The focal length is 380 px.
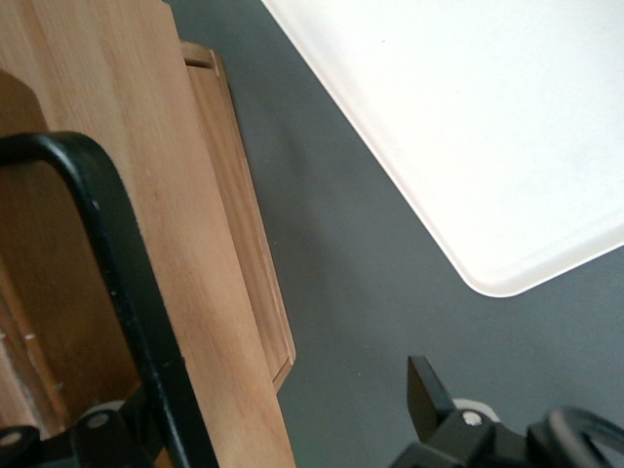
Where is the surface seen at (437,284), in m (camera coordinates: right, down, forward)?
(0.117, 0.048, 0.363)

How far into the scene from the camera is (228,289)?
0.190 meters

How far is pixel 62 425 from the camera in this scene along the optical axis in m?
0.120

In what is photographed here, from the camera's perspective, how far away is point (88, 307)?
5.28 inches

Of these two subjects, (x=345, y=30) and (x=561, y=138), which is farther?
(x=345, y=30)

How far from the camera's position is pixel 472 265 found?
345mm

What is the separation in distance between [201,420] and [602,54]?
0.343 metres

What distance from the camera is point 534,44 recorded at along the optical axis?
0.918 ft

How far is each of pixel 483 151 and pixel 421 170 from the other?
0.170 feet

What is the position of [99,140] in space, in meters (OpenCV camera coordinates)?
(-0.083, -0.036, 0.143)

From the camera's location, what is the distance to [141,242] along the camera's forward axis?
108 mm

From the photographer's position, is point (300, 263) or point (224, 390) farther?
point (300, 263)

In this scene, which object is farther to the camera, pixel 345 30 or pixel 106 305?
pixel 345 30

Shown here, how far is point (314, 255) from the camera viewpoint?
1.302 feet

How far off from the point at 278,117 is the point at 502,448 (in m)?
0.329

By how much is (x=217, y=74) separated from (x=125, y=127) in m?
0.231

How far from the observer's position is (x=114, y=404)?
0.111m

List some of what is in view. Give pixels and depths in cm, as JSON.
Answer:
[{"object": "black handle", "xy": [107, 272], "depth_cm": 9.9}]
